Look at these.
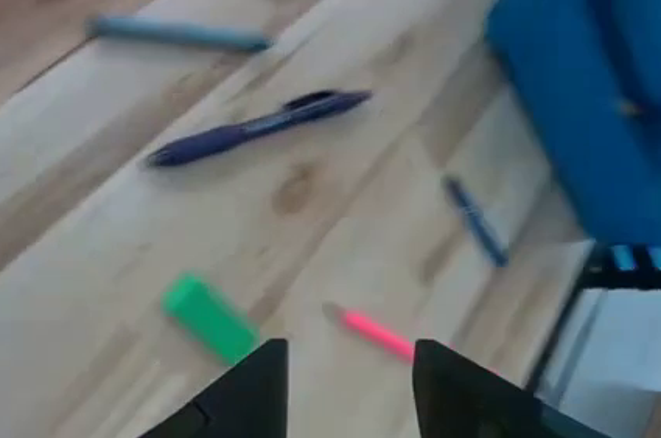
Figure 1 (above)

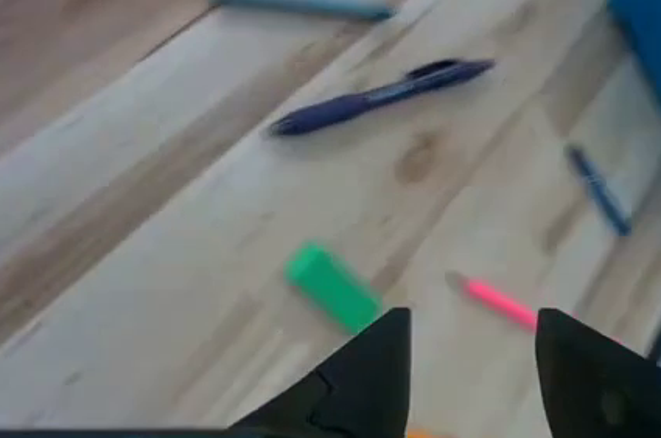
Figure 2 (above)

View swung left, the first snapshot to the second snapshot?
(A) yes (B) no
A
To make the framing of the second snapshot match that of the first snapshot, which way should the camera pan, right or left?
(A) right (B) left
A
